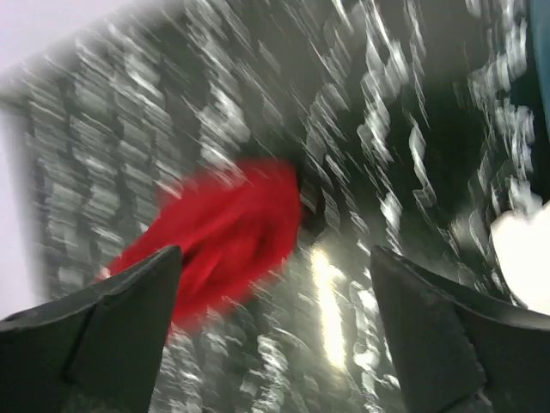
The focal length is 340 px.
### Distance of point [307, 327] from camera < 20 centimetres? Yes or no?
no

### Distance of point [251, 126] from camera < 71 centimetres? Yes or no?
yes

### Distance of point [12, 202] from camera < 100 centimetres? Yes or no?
yes

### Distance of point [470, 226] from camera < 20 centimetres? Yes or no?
no

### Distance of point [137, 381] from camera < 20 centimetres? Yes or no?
yes

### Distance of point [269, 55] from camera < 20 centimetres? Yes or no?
no

